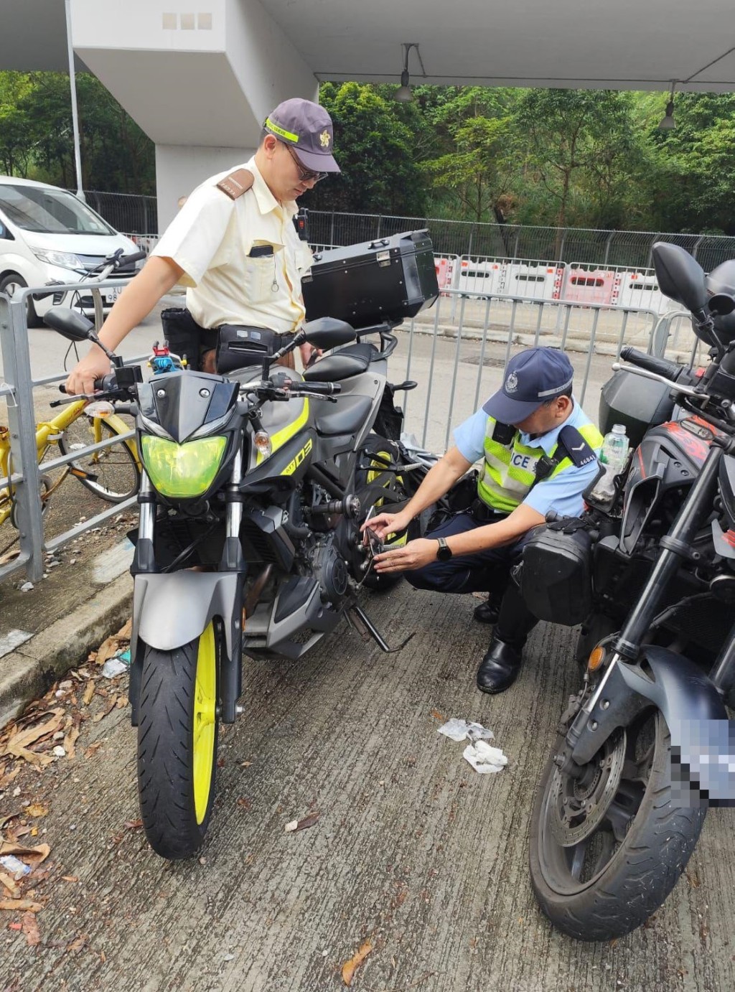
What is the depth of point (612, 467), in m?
2.420
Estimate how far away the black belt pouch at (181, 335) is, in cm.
285.4
